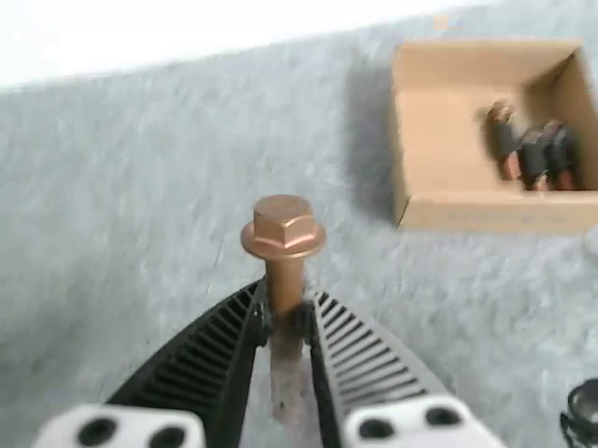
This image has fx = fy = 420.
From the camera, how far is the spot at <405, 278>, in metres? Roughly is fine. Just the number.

0.32

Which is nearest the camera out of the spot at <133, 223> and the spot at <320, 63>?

spot at <133, 223>

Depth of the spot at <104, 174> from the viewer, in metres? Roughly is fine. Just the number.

0.39

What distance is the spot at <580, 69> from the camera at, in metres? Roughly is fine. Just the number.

0.35

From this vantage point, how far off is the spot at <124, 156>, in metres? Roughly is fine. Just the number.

0.39

